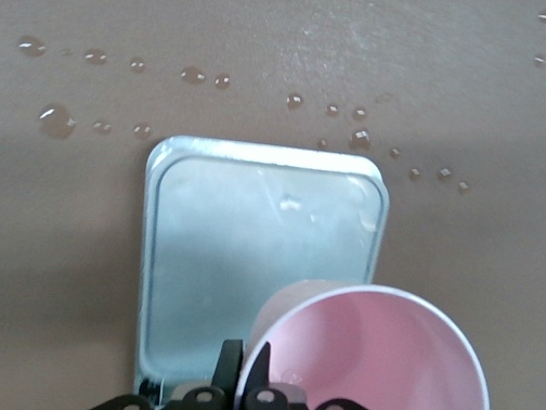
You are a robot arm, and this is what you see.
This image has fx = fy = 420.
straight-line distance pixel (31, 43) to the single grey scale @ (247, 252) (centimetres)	16.2
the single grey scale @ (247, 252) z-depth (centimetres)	23.9
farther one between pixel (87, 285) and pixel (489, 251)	pixel (489, 251)
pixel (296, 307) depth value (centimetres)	13.6
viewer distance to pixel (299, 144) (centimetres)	27.0
